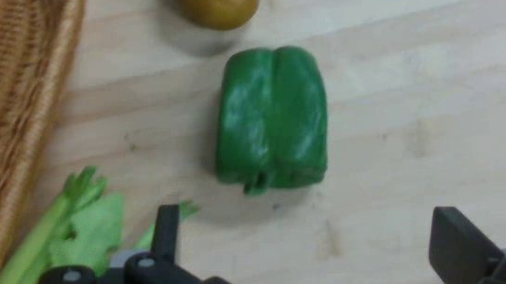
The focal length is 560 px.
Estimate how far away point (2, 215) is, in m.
0.28
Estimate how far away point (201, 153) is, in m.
0.36
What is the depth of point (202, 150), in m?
0.36
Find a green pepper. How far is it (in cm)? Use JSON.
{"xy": [273, 121], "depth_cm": 30.3}
